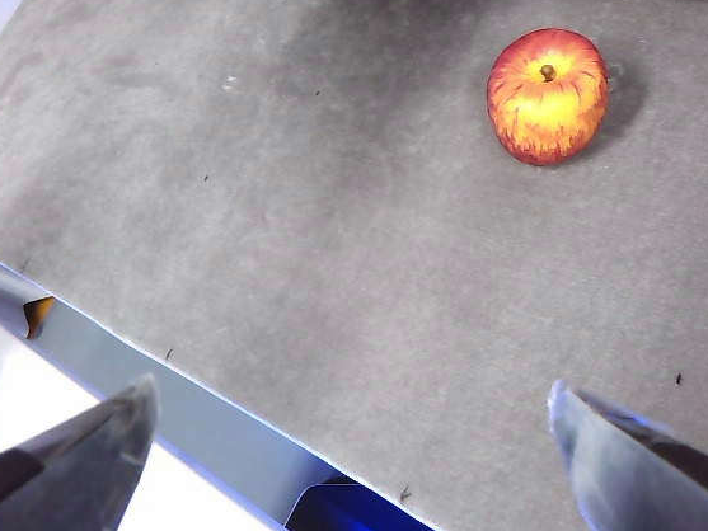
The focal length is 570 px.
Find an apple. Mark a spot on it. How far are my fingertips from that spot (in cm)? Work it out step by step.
Where the fingertips would meet: at (357, 397), depth ≈ 13.4 cm
Apple: at (548, 97), depth ≈ 32.3 cm
Forward = object depth - fingertip depth = 32.3 - 13.4 = 18.9 cm
Right of the fingertips ≈ 10.7 cm
Down from the fingertips ≈ -13.2 cm
Straight-line distance = sqrt(forward^2 + right^2 + down^2) = sqrt(18.9^2 + 10.7^2 + (-13.2)^2) = 25.4 cm
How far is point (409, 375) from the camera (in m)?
0.365
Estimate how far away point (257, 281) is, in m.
0.442
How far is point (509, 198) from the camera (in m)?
0.382
